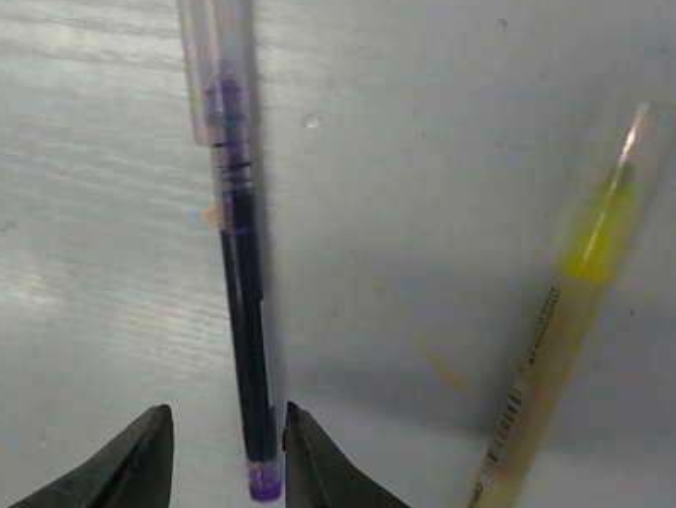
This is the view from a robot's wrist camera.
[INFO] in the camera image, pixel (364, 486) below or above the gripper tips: below
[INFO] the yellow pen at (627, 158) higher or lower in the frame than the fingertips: higher
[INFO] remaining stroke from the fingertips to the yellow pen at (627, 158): 1.7 inches
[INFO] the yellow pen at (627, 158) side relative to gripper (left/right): right
